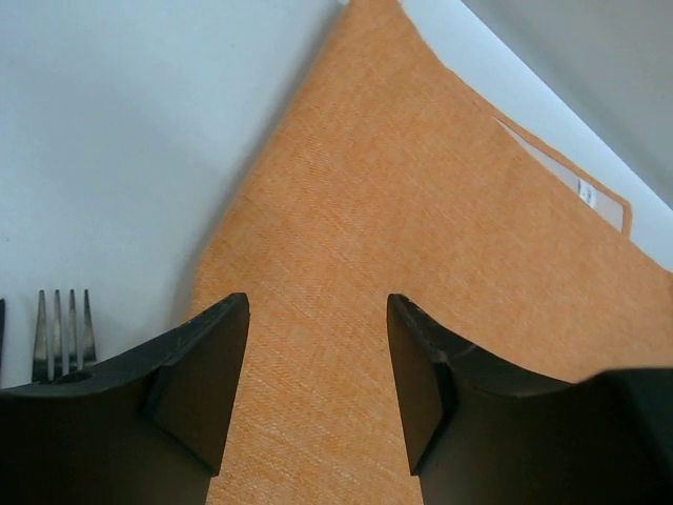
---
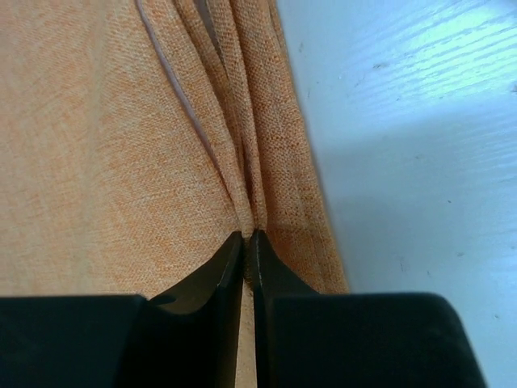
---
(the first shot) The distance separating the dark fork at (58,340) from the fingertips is 14.1 centimetres.
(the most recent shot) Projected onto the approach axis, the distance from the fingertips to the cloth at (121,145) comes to 5.7 centimetres.
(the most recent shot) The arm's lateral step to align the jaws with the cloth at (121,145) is 7.3 centimetres left.
